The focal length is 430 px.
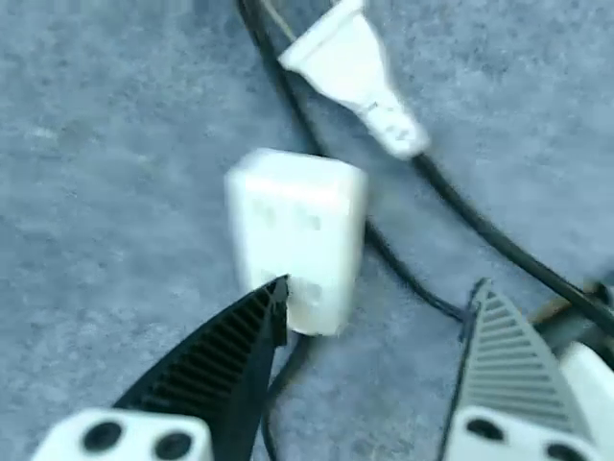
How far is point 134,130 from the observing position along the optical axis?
0.389ft

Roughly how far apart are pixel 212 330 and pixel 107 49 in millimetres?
75

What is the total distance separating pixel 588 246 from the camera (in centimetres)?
14.6

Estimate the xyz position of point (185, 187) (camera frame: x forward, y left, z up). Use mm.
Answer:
(127, 35, 13)

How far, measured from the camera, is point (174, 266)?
5.47 inches

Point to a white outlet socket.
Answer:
(296, 235)

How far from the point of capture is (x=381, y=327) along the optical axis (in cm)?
15.7

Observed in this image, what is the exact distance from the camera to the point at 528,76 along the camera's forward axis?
0.393 feet

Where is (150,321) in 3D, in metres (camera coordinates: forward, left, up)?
(0.148, 0.053, -0.030)

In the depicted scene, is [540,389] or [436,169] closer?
[540,389]

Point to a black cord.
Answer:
[499,245]

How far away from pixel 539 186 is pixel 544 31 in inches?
1.77

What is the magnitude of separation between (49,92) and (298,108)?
6.5 centimetres

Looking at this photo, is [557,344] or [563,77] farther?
[557,344]

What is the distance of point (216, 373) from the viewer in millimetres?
93

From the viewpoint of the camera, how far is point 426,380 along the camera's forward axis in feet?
0.558

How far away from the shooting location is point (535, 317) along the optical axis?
158 millimetres

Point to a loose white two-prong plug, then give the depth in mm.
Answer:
(350,71), 105 mm

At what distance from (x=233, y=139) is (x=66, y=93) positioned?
44 millimetres

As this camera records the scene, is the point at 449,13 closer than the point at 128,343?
Yes
